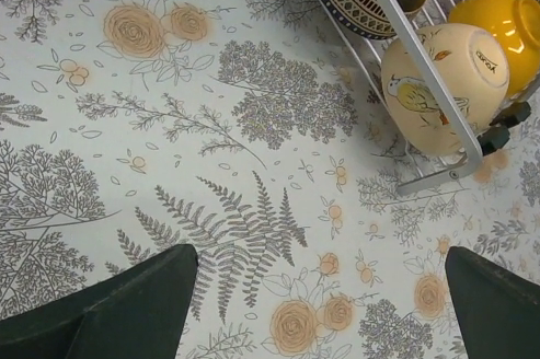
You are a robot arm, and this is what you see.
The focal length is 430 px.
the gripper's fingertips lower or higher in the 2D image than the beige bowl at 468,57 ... Lower.
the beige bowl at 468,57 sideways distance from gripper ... Right 11cm.
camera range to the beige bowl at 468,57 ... 32cm.
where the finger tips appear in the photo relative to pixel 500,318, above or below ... Above.
